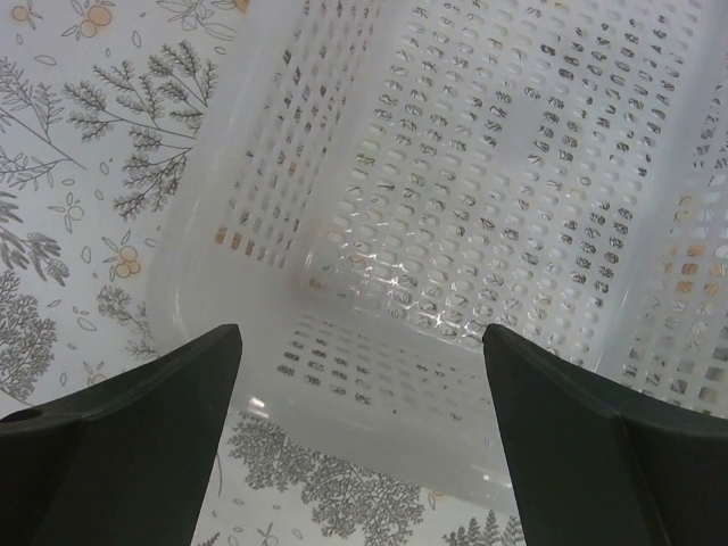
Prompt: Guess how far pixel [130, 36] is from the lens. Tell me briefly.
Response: About 10.0 inches from the camera.

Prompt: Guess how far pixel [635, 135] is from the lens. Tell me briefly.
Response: About 10.9 inches from the camera.

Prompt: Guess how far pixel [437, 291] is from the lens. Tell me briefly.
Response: About 10.4 inches from the camera.

